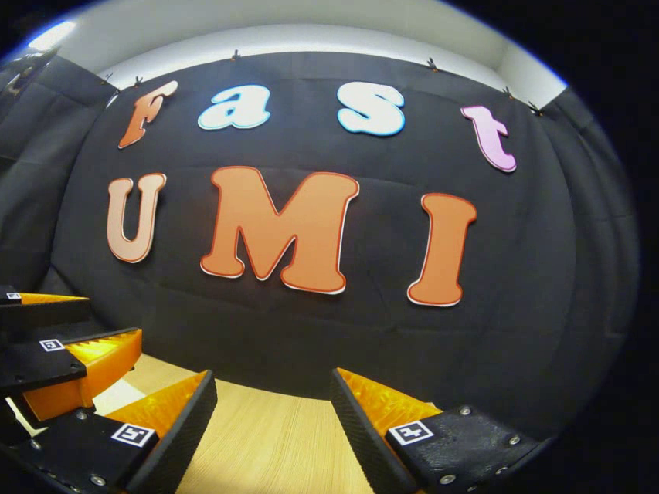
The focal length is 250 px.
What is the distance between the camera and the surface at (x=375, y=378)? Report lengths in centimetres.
58.6 cm
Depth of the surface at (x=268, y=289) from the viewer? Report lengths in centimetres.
56.5 cm
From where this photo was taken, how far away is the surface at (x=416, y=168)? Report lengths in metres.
0.575 m
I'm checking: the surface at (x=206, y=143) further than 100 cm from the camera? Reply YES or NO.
NO
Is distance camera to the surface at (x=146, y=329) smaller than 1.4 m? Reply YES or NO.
YES
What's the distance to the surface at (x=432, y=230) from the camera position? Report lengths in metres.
0.569 m
